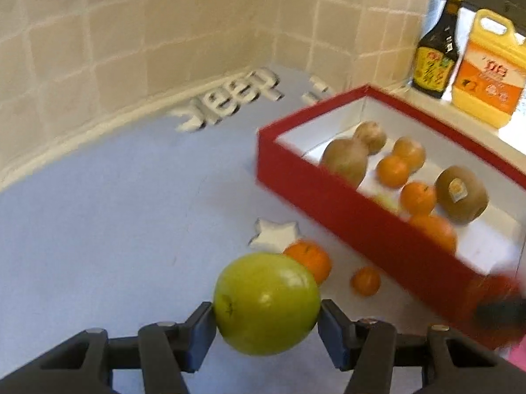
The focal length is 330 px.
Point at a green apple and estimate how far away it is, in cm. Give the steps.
Position in the image: (266, 295)
Edge pixels: (214, 310), (319, 296)
Span in the image = sqrt((319 - 214)^2 + (310 - 296)^2) = 106 px
True span ≈ 4.5 cm
Distance = focal length * true span / span in the image = 330 * 4.5 / 106 = 14.0 cm
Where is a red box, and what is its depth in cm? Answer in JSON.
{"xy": [437, 278], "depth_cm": 24.5}
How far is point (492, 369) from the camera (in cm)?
6.1
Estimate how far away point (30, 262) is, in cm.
25.1
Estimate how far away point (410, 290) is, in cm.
27.4
